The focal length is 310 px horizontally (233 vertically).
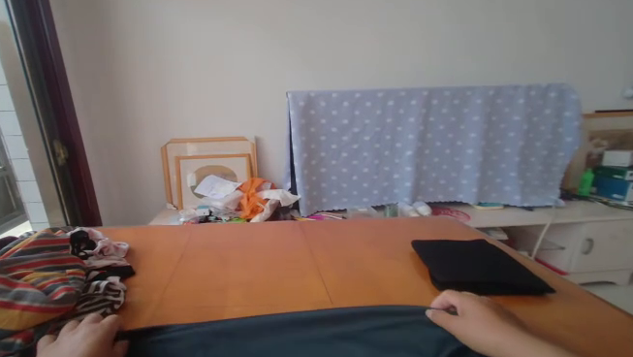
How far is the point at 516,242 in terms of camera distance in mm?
2053

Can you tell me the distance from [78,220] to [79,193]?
0.637 ft

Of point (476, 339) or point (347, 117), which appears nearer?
point (476, 339)

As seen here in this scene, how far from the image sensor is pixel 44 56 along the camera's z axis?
983 millimetres

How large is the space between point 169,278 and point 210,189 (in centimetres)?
95.9

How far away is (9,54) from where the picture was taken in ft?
3.025

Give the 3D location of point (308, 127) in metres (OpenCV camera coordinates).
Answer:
(-0.045, -0.296, 1.350)

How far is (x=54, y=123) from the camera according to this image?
3.556ft

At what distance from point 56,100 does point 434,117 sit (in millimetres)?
1623

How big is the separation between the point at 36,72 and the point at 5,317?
120.2cm

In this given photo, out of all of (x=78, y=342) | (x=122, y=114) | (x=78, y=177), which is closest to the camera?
(x=78, y=342)

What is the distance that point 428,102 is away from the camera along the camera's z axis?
1.456 meters

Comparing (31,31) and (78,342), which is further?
(31,31)

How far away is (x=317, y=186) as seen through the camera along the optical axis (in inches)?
57.86

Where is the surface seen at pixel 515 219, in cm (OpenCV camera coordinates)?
(92.9, 25.6, 172.7)

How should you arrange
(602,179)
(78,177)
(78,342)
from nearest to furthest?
(78,342) < (78,177) < (602,179)

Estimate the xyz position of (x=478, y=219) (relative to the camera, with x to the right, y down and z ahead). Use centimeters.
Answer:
(73.5, 24.8, 165.4)

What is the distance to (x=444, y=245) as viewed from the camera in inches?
29.45

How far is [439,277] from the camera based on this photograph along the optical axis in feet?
2.106

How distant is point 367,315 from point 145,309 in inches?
14.30

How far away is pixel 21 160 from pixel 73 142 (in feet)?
0.903

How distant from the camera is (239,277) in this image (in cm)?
61.1
